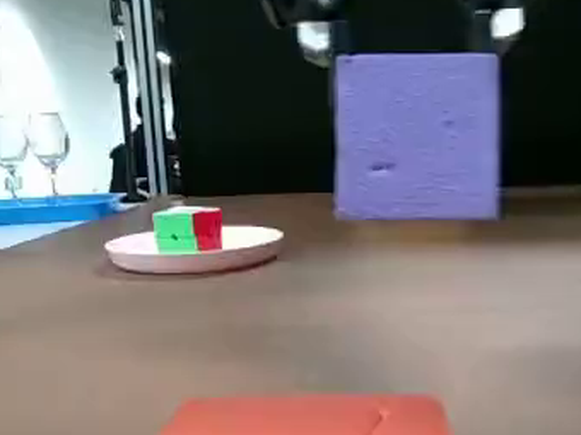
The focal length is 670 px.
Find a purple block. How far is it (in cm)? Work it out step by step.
Location: (419, 113)
Edges: (417, 55), (417, 217)
Apparent size = 217 - 55 = 162 px
Actual size ~ 7.1 cm
Depth = focal length * actual size / apparent size = 670 * 7.1 / 162 = 29.4 cm
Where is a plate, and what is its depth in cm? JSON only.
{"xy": [226, 258], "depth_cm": 63.3}
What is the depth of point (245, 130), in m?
1.495
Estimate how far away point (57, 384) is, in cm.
34.8
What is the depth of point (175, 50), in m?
1.468
